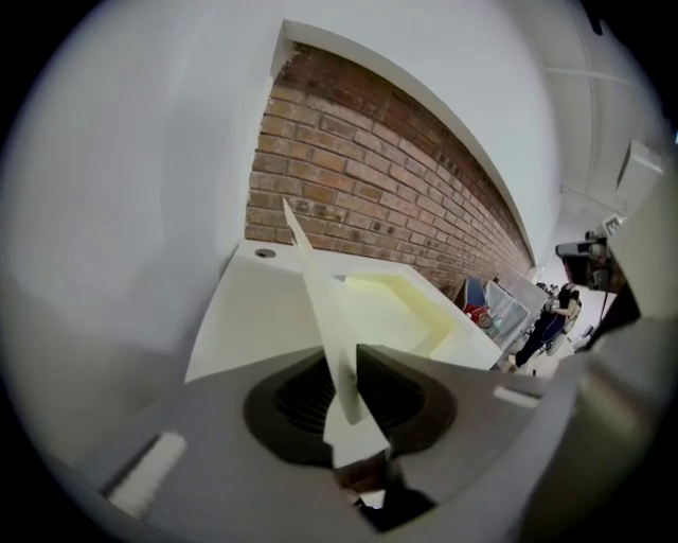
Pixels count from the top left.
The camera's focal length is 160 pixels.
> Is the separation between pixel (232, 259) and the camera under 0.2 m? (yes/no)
No.
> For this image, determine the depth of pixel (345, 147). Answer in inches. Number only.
18.2
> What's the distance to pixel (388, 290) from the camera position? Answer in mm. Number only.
520
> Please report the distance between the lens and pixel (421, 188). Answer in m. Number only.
0.629
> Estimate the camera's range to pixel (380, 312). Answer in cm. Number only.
37.9
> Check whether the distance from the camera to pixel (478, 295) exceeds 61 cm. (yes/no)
Yes.
